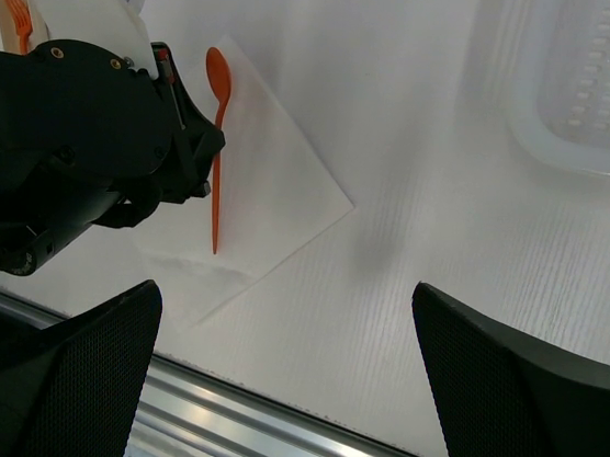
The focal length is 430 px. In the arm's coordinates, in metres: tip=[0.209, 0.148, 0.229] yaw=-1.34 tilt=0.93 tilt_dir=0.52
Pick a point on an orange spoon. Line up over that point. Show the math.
Orange spoon: at (217, 67)
Going straight down, the gripper lands at: (383, 263)
Error right in the image ≈ -0.142 m
Error up in the image ≈ 0.171 m
Image right, in the arm's axes = (cos(yaw), sin(yaw)) = (cos(-1.34), sin(-1.34)) = (0.229, -0.973)
Image up, in the arm's axes = (-sin(yaw), cos(yaw)) = (0.973, 0.229)
Move = error right · image right + error up · image up = -0.142 · (0.229, -0.973) + 0.171 · (0.973, 0.229) = (0.134, 0.177) m
Goal = tip + move = (0.209, 0.148) + (0.134, 0.177) = (0.343, 0.325) m
Length of the move = √(0.134² + 0.177²) = 0.222 m
Lined up already (within 0.02 m)? 0.222 ≥ 0.02, so no
